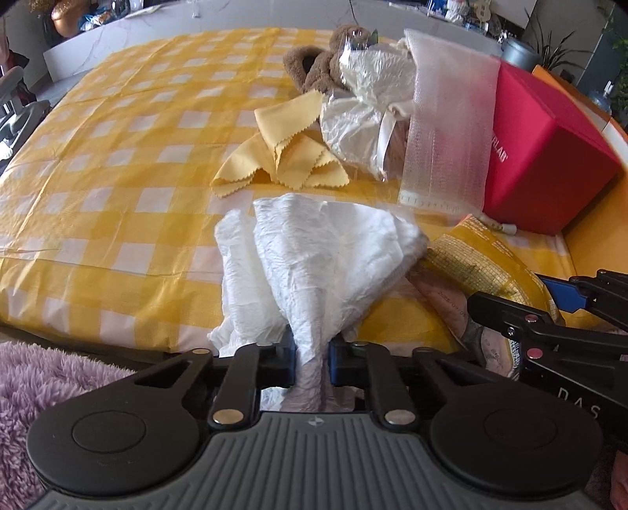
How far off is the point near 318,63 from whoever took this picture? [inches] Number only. 9.2
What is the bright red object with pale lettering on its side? It is a box.
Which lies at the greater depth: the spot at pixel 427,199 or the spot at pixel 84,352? spot at pixel 427,199
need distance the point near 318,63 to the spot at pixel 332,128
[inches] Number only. 3.5
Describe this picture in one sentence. A black gripper holds a crumpled white cloth over a table with a yellow and white checked cover, with a small yellow cloth, wrapped items and a red box further back.
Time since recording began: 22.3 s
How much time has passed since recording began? 22.3 seconds have passed since recording began.
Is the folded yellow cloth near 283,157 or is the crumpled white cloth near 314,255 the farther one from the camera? folded yellow cloth
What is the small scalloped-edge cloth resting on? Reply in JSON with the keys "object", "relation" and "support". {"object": "small scalloped-edge cloth", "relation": "on", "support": "checked tablecloth"}
